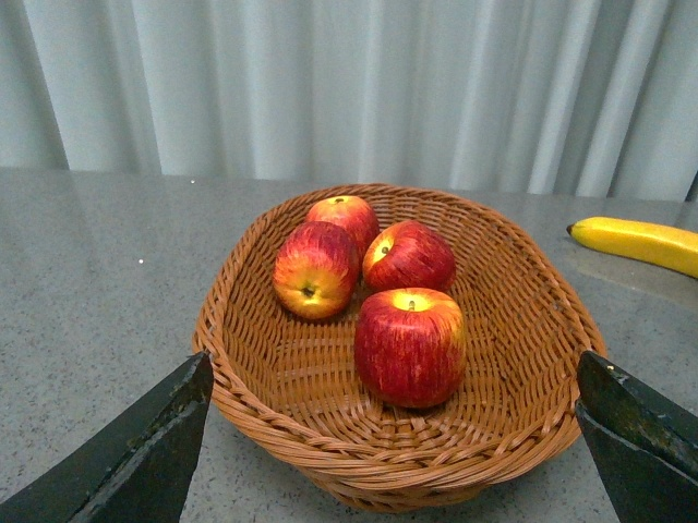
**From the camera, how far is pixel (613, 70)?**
I'd estimate 57.4 centimetres.

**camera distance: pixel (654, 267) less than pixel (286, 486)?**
no

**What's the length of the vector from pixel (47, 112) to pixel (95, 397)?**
My estimate is 59.0 centimetres.

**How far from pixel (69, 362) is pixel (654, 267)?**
About 55.4 centimetres, straight-line.

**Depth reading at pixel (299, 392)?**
Estimated at 27.2 centimetres.

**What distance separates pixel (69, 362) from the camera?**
Close to 30.9 centimetres.

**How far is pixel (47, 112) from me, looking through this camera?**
Depth: 66.9 centimetres.

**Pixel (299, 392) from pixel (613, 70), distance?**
Roughly 59.6 centimetres.

